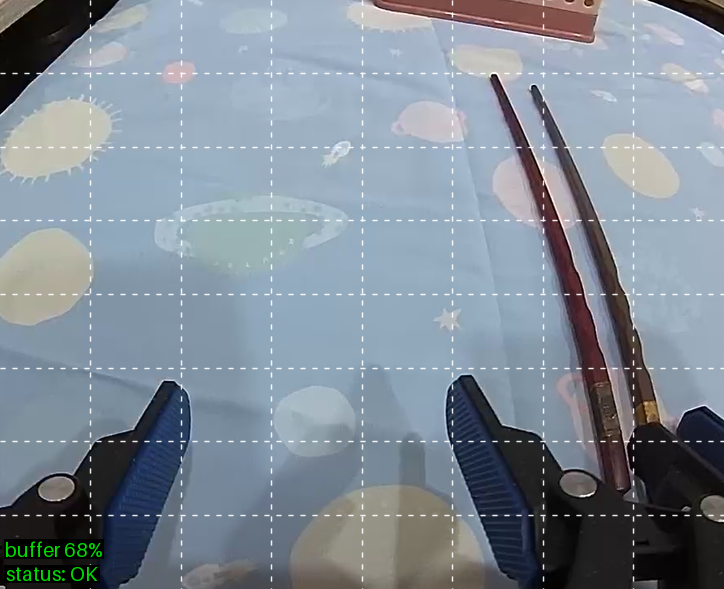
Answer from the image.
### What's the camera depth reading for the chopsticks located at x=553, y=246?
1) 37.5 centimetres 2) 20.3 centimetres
2

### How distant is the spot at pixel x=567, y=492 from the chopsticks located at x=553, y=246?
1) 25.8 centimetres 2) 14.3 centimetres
2

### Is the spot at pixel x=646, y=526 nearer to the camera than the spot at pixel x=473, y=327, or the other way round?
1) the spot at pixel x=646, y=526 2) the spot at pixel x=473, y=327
1

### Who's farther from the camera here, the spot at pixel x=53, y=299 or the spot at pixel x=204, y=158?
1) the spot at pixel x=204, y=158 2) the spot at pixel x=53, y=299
1

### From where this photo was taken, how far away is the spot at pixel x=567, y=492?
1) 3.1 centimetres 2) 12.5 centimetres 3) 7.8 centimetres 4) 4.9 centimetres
3

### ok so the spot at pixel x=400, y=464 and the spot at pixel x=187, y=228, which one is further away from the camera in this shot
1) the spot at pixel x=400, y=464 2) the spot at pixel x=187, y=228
2

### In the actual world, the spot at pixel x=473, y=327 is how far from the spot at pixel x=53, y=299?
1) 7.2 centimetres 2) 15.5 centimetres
2

